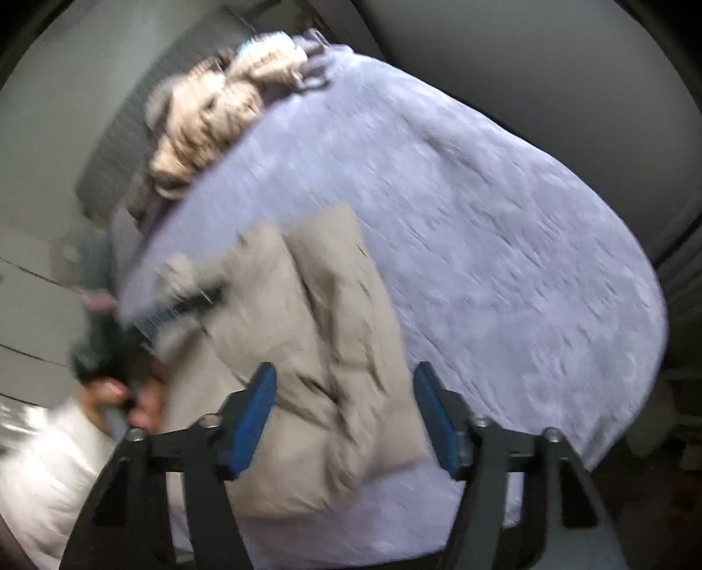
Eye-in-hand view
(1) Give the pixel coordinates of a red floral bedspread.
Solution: Not in this picture
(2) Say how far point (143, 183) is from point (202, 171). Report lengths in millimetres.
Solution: 194 millimeters
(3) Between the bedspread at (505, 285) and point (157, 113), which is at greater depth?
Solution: Point (157, 113)
